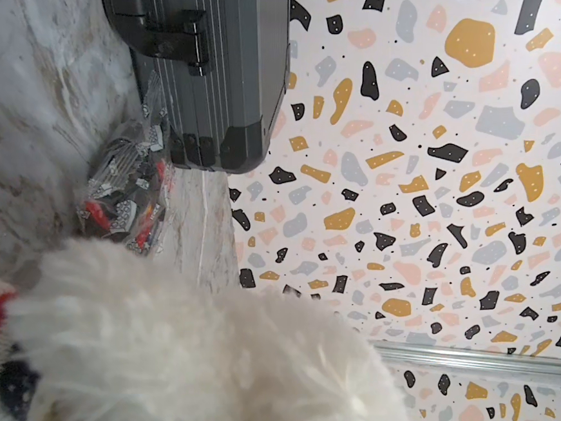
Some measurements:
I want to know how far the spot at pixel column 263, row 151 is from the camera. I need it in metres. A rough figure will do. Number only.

0.40

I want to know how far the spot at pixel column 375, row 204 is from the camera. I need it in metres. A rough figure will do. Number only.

0.74

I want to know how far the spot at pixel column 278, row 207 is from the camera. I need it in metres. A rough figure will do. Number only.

0.77

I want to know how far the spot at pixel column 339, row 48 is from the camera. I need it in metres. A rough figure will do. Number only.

0.61

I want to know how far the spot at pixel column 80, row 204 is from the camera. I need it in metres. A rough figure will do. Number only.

0.29

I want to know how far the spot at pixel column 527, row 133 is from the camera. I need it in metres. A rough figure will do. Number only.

0.63

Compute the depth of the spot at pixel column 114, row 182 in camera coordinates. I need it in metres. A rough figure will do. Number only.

0.29

